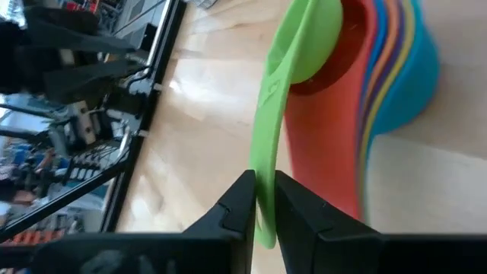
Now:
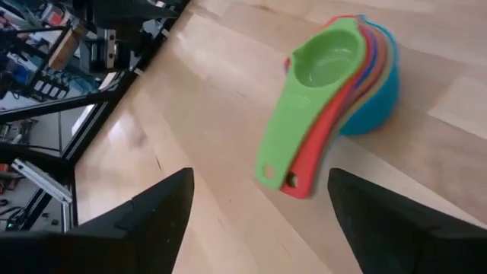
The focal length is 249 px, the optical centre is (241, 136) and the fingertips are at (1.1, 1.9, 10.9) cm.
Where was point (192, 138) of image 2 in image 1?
[206, 187]
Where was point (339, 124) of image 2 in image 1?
[368, 124]
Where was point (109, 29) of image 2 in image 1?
[76, 102]
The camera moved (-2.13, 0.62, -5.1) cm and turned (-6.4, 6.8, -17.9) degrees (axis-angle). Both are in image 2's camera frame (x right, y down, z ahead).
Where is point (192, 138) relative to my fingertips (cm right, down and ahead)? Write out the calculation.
Match in image 1: (206, 187)
Lens distortion: small
Without the rotation = (206, 187) rotated by (6.4, -6.8, 17.9) degrees = (166, 142)
Parallax in x = 166 - 192 = -26 px
Pixels from centre = 166 - 241 = -75 px
Depth = (focal length × move right - pixels from centre × move ahead) / parallax = (249 × (-2.13) - (-75) × (-5.1)) / (-26) = (-530.37 - 382.5) / (-26) = -912.87 / (-26) = 35.1 cm
Right of the camera = (x - centre x) × depth / focal length = (192 - 241) × 35.1 / 249 = -6.9 cm
Down from the camera = (y - centre y) × depth / focal length = (138 - 136) × 35.1 / 249 = 0.3 cm
From the fingertips = (right, down, depth) - fingertips = (-6.9, 0.3, 35.1) - (1.1, 1.9, 10.9) = (-8.0, -1.6, 24.2) cm
Between the fingers? no
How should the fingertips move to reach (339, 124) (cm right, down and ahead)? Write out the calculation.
Match in image 1: (368, 124)
Lens distortion: small
Without the rotation = (368, 124) rotated by (6.4, -6.8, 17.9) degrees = (335, 131)
Parallax in y = 131 - 124 = 7 px, too small to triangulate
Depth by eye ≈ 16.7 cm
Right of the camera = (x - centre x) × depth / focal length = (339 - 241) × 16.7 / 249 = 6.6 cm
Down from the camera = (y - centre y) × depth / focal length = (124 - 136) × 16.7 / 249 = -0.8 cm
From the fingertips = (right, down, depth) - fingertips = (6.6, -0.8, 16.7) - (1.1, 1.9, 10.9) = (5.5, -2.7, 5.8) cm
Between the fingers? no
